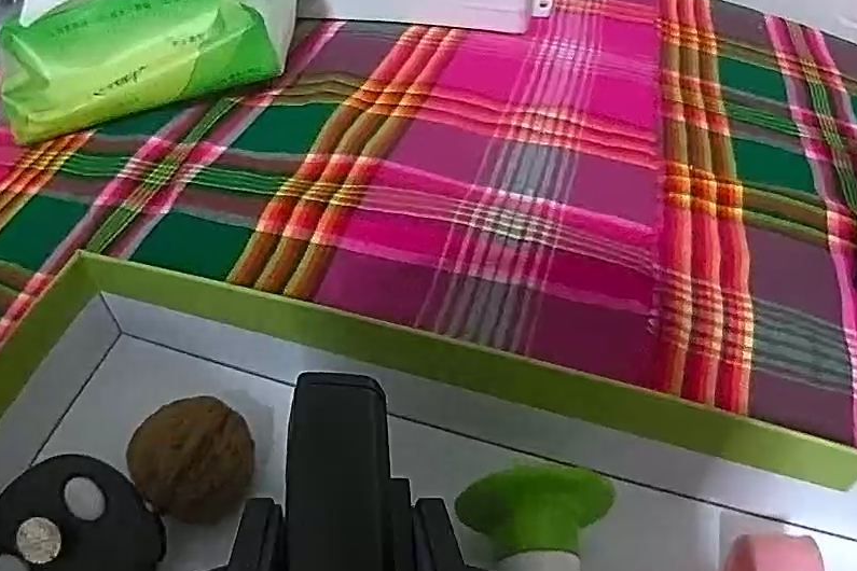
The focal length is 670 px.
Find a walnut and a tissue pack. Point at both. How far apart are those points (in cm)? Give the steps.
Walnut: pixel (192, 457), depth ~ 14.3 cm
Tissue pack: pixel (149, 45), depth ~ 25.8 cm
Difference across the image ~ 16.4 cm
Depth difference = 25.8 - 14.3 = 11.5 cm
Distance = sqrt(difference across the image**2 + depth difference**2) = sqrt(16.4**2 + 11.5**2) = 20.0 cm
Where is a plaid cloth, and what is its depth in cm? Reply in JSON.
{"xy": [505, 169], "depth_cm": 22.0}
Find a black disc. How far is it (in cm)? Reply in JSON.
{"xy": [68, 541], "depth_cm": 13.2}
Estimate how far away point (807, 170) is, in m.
0.210
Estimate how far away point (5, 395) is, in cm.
15.6
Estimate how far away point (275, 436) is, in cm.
16.6
